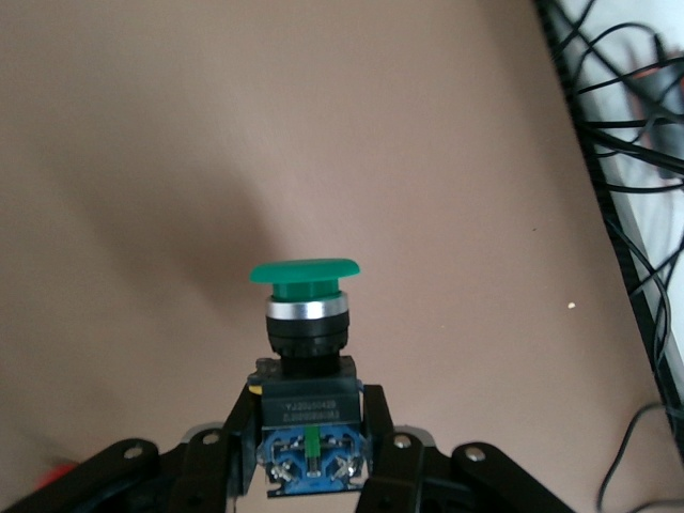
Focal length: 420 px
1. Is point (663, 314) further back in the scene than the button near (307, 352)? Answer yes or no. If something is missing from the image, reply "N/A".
yes
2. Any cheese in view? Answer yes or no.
no
